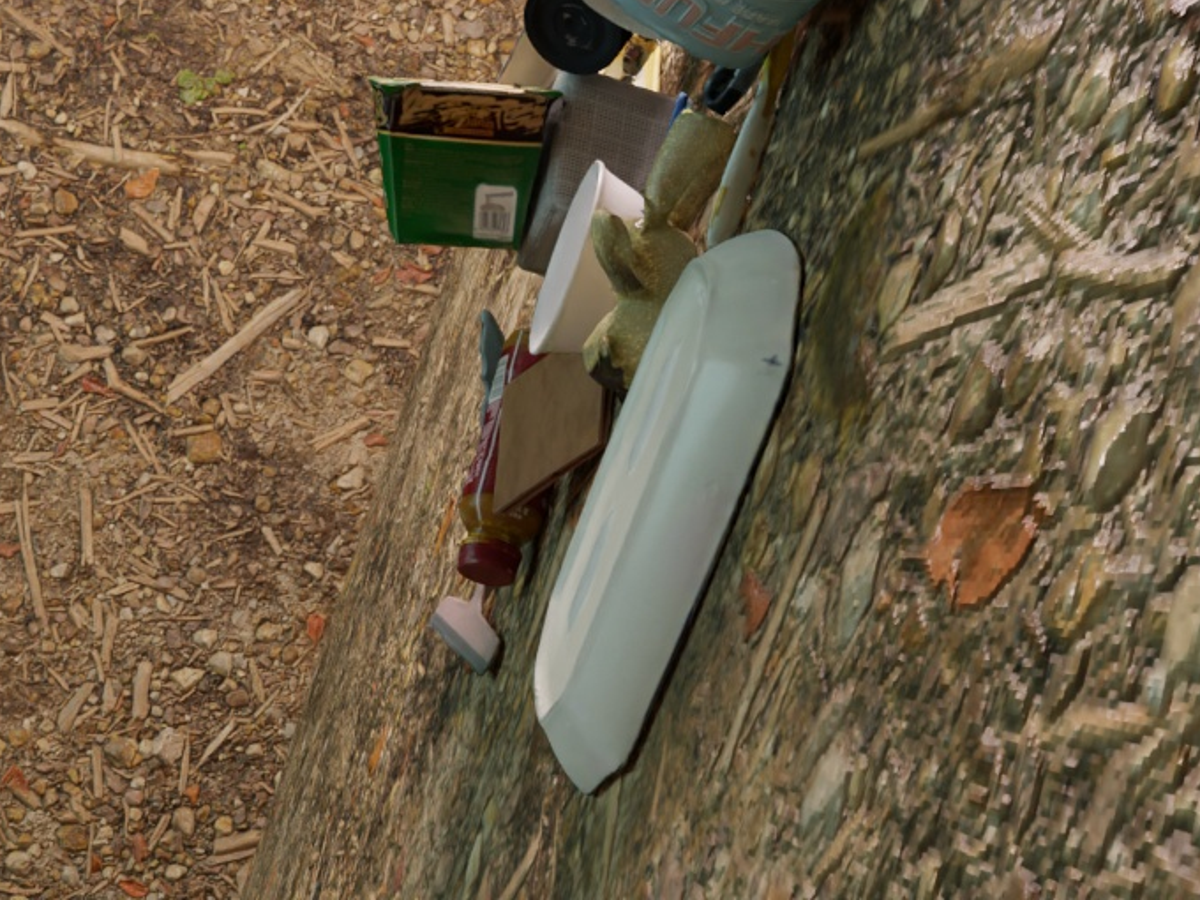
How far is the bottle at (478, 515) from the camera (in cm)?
110.1
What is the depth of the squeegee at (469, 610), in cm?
119.0
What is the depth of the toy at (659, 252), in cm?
83.5
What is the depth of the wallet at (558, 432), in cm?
102.2
